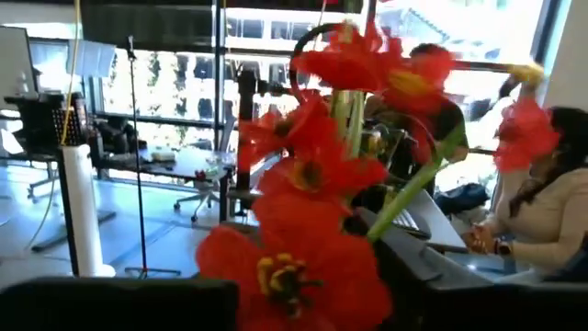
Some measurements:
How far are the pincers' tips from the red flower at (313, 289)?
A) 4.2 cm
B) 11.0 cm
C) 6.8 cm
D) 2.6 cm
A

